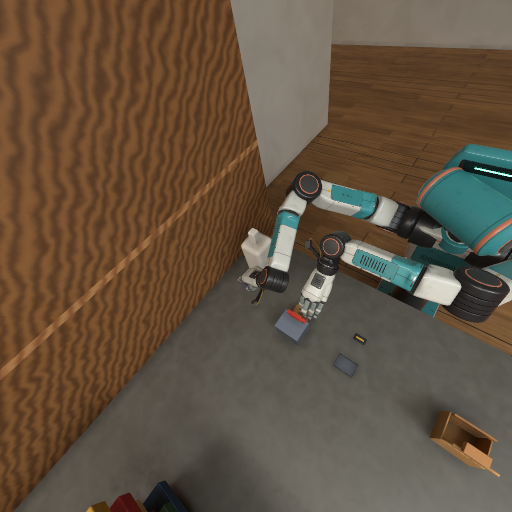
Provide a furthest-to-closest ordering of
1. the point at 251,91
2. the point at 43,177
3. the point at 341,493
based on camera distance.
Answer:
the point at 251,91
the point at 341,493
the point at 43,177

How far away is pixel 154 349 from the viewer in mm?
1022

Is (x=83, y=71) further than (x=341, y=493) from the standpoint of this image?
No

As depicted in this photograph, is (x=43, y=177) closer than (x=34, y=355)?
Yes

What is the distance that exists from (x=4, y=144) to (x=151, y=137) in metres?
0.29

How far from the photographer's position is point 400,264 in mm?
589

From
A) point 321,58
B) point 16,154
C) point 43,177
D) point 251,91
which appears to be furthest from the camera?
point 321,58

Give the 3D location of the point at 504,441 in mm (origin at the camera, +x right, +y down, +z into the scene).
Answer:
(692, 517, 698)

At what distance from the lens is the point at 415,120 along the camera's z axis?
2.73 m

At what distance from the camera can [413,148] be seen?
248.9 centimetres

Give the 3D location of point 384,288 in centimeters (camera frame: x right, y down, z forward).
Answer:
(77.9, 19.7, 151.9)

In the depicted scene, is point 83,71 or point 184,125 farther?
point 184,125

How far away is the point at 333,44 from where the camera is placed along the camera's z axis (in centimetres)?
433.7

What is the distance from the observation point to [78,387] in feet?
2.64

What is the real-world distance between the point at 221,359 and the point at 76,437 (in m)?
0.57

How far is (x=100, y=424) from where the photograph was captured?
91.5cm

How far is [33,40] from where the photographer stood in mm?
419

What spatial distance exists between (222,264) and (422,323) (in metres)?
0.82

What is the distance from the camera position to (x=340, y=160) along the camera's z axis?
8.497 ft

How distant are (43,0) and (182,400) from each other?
42.12 inches

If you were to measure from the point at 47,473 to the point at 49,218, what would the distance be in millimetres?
924

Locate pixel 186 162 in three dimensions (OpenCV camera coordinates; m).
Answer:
(-0.210, -0.282, 0.755)

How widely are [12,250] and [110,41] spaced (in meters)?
0.47
